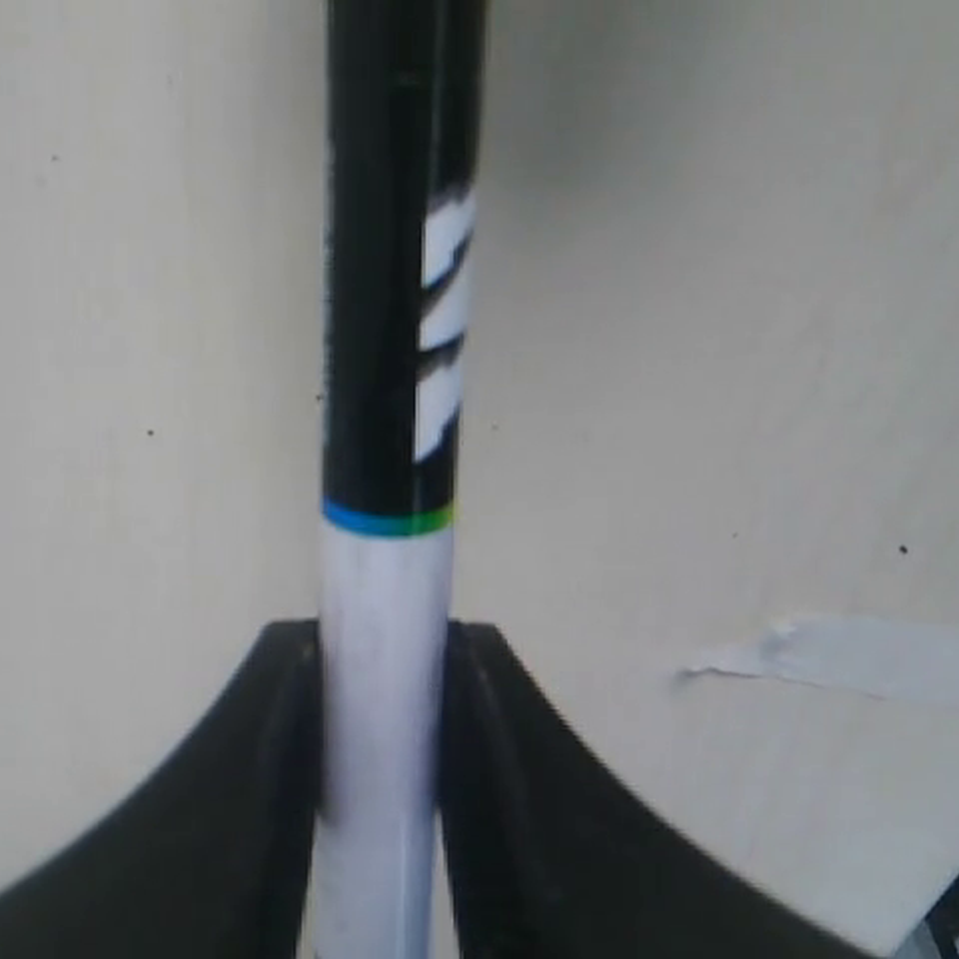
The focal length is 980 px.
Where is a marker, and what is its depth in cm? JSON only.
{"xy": [404, 54], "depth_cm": 7.9}
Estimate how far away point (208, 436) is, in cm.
18.7
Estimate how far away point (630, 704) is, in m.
0.211
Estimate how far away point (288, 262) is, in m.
0.166
